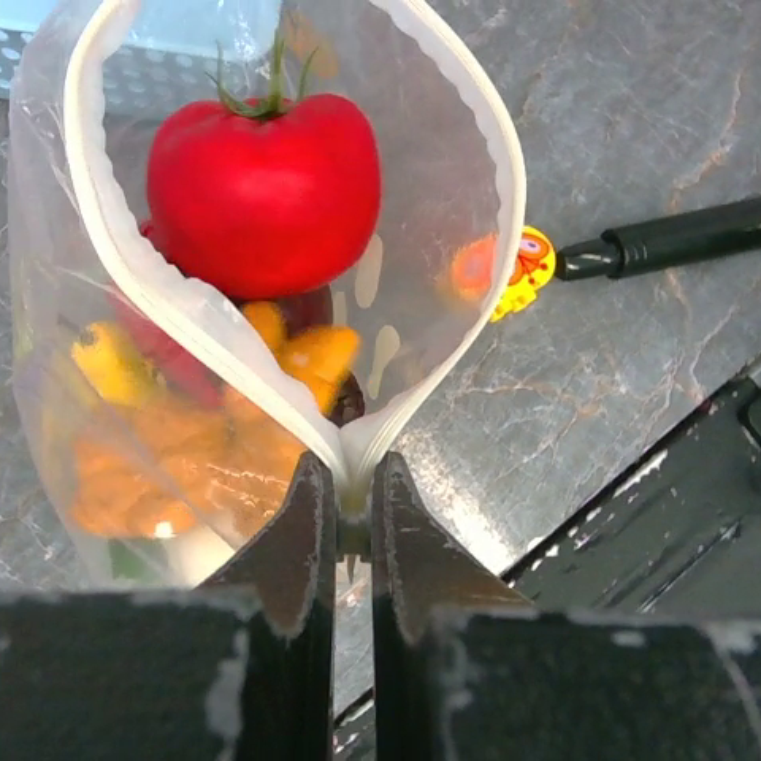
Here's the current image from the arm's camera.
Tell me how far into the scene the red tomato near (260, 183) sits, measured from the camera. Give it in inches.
8.5 in.

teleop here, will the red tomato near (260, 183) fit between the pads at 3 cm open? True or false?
False.

